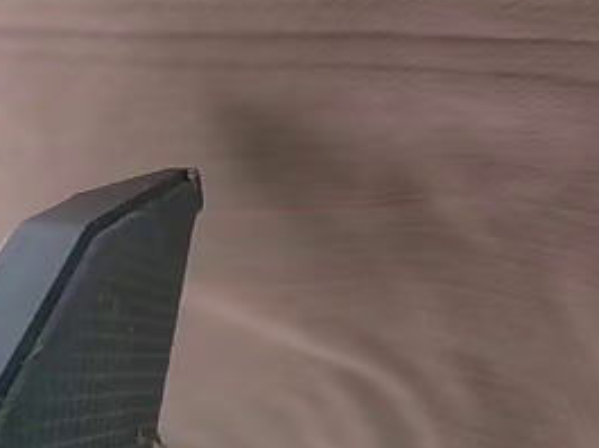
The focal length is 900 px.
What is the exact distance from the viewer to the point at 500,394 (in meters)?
0.108

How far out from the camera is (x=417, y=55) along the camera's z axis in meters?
0.093

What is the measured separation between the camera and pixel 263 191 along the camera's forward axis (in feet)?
0.389

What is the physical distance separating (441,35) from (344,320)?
0.139 feet

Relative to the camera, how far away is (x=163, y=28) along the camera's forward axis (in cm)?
11.8

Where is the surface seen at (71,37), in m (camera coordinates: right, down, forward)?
(-0.032, -0.027, 0.131)

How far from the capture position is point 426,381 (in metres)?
0.113

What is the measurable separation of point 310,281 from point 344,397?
1.8 cm

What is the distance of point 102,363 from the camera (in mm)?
79

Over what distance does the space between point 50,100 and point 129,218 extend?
6.2cm

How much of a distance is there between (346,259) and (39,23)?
60mm

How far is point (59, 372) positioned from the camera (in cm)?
7.1

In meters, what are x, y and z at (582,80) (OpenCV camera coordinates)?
(0.027, -0.014, 0.082)

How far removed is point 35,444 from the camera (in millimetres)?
68

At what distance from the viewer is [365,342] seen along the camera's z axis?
0.117m

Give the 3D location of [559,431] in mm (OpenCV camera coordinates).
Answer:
(30, 24, 102)

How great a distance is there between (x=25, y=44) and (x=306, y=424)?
70 millimetres
